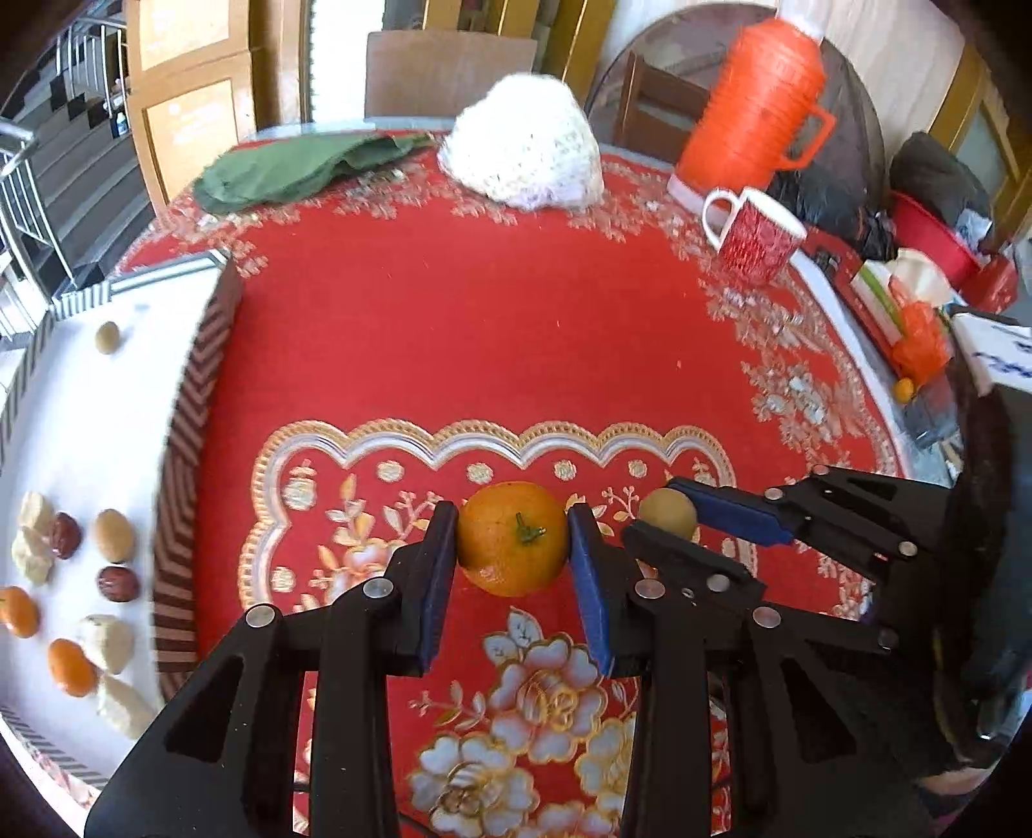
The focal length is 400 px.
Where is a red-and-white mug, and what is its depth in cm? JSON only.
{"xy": [758, 236], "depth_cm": 31.3}
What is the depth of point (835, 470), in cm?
12.5
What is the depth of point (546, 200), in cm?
32.9
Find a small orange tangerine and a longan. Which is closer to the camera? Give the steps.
Small orange tangerine: pixel (513, 539), depth ≈ 10.2 cm
Longan: pixel (668, 513), depth ≈ 14.1 cm
Comparison: 10.2 < 14.1
Closer to the camera: small orange tangerine
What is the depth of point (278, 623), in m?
0.063
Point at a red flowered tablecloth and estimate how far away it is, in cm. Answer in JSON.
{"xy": [452, 310], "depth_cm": 25.2}
